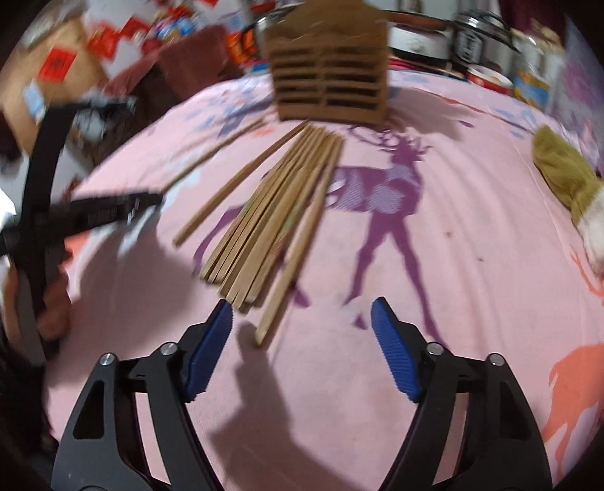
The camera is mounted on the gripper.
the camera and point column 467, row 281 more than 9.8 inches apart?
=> nope
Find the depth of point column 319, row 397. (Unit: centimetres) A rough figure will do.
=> around 9 centimetres
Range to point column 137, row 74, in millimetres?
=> around 1030 millimetres
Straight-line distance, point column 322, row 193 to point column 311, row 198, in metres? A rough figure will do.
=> around 0.01 metres
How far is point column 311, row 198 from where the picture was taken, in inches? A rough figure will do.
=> around 7 inches
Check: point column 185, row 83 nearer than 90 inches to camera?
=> yep
